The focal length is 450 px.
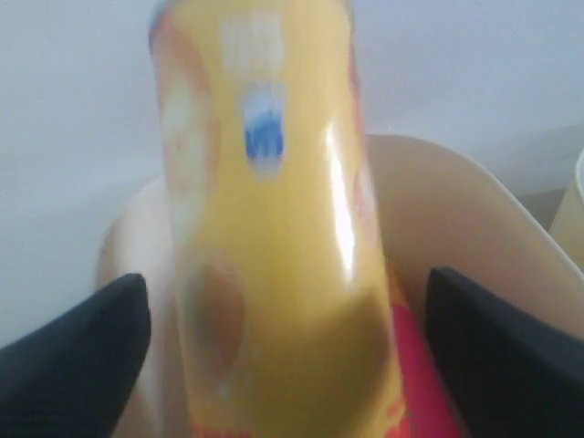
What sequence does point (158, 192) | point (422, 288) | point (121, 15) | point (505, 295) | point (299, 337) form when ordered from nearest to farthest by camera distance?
point (299, 337) → point (121, 15) → point (505, 295) → point (158, 192) → point (422, 288)

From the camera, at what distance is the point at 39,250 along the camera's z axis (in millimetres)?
249

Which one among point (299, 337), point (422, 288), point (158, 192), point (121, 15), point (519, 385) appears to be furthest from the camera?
point (422, 288)

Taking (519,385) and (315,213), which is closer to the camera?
(519,385)

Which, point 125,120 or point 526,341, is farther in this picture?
point 125,120

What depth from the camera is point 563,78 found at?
0.740 feet

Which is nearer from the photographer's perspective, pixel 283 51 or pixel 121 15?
pixel 283 51

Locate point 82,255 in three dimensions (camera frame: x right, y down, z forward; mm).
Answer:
(-118, 32, 257)

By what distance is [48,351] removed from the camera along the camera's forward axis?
7.6 centimetres

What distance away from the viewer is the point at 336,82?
10.5 centimetres

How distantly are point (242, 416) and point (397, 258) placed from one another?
0.607 feet

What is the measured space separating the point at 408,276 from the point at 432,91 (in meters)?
0.109

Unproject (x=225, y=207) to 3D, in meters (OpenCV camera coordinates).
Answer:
(-0.014, 0.002, 0.100)

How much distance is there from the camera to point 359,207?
0.106 metres

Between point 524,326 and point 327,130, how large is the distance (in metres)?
0.055

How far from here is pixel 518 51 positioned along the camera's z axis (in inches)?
8.24

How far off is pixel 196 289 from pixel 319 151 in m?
0.042

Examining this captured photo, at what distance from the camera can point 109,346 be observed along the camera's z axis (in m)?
0.092

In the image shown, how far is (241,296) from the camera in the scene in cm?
9.8

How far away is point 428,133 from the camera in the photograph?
238 millimetres

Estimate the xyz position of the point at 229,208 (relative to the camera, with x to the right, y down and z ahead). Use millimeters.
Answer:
(-14, 2, 100)

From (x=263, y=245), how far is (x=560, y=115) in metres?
0.217

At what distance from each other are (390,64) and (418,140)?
0.050 meters
